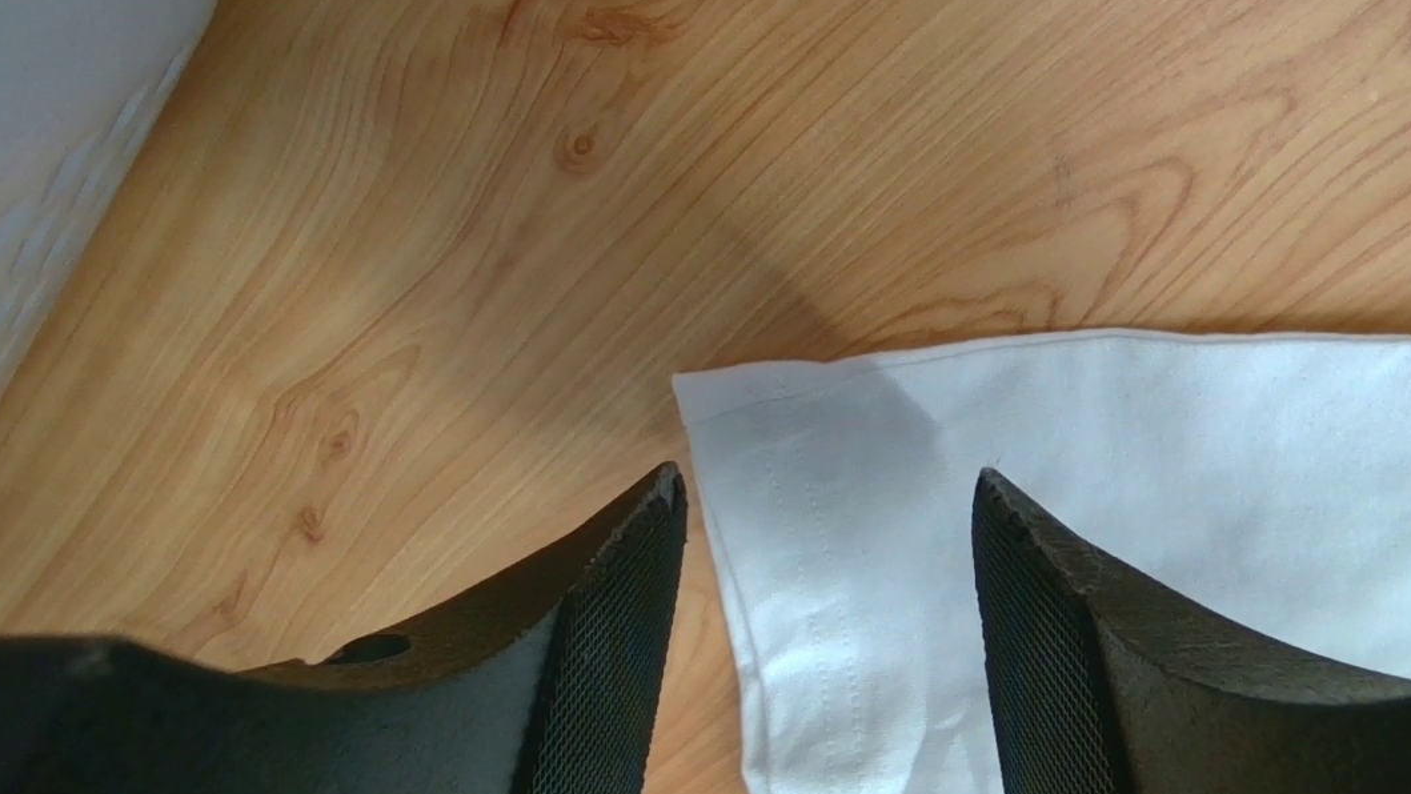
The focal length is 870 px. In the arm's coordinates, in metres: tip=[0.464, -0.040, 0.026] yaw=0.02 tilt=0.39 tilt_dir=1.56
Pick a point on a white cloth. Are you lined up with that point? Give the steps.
White cloth: pixel (1397, 494)
Spot straight below the gripper: (826, 436)
Offset right in the image ~ 0.117 m
Offset up in the image ~ -0.015 m
Image right, in the arm's axes = (cos(yaw), sin(yaw)) = (cos(0.02), sin(0.02)) = (1.000, 0.020)
Image up, in the arm's axes = (-sin(yaw), cos(yaw)) = (-0.020, 1.000)
Move = offset right * image right + offset up * image up = 0.117 * (1.000, 0.020) + (-0.015) * (-0.020, 1.000) = (0.117, -0.013) m
Goal = tip + move = (0.464, -0.040) + (0.117, -0.013) = (0.581, -0.053) m
Distance to move = sqrt(0.117**2 + (-0.013)**2) = 0.118 m
Lined up (within 0.02 m)? 0.118 >= 0.02, so no
